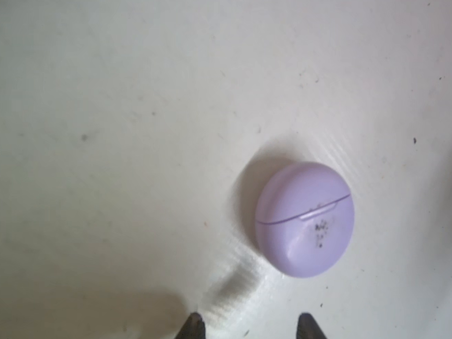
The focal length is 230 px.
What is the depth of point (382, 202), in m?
0.141
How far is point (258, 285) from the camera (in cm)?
11.4
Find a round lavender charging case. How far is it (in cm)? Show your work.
Pixel: (304, 211)
Edges: (303, 277), (306, 162)
Size in pixels = √((306 - 303)² + (277 - 162)²) = 115 px
Real size ≈ 4.7 cm
Distance = focal length × real size / size in pixels = 230 × 4.7 / 115 = 9.4 cm
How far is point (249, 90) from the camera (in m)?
0.098
